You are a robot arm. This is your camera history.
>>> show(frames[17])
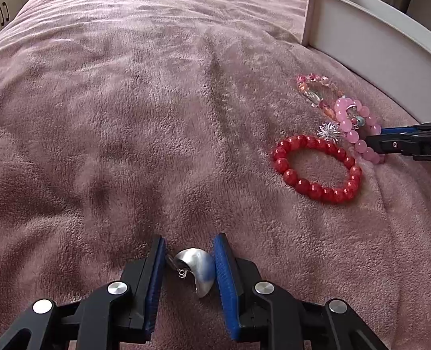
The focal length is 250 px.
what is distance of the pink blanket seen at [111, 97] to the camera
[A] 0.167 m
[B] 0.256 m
A
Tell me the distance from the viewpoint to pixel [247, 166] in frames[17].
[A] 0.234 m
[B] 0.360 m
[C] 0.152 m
C
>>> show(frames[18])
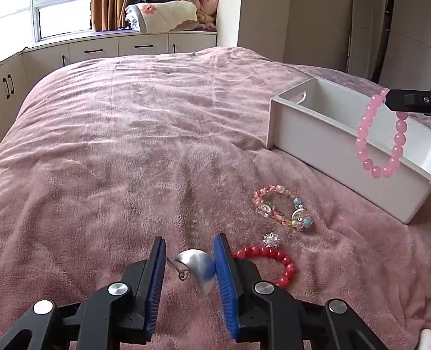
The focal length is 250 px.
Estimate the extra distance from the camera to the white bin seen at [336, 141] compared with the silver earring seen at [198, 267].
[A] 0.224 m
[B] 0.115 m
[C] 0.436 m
A
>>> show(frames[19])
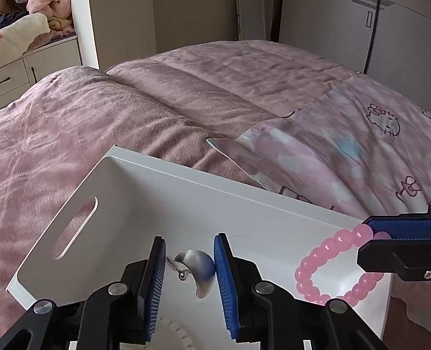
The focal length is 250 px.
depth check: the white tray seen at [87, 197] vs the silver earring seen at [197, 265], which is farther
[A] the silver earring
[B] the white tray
B
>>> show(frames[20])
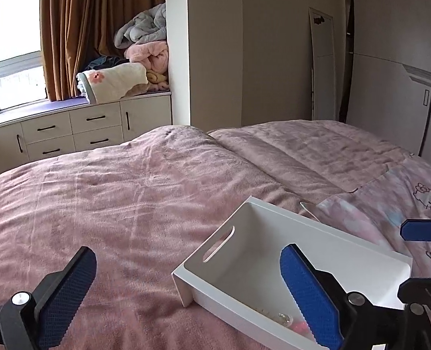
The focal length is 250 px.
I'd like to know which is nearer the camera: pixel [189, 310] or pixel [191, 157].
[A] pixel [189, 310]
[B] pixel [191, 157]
A
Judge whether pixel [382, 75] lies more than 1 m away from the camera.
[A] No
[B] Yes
B
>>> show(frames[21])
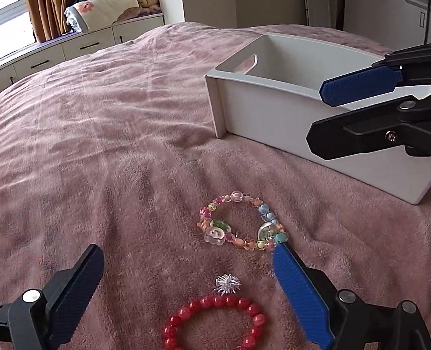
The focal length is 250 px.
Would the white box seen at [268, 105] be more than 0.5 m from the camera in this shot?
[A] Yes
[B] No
B
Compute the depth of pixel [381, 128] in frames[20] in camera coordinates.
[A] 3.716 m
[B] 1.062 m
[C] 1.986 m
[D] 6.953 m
C
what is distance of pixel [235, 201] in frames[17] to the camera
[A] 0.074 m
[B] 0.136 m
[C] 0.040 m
B
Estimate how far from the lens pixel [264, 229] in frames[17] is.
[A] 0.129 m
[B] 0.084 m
A
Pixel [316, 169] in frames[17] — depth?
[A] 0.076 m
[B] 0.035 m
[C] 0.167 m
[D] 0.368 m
C
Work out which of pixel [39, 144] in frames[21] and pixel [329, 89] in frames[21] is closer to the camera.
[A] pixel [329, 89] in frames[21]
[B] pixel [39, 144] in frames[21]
A
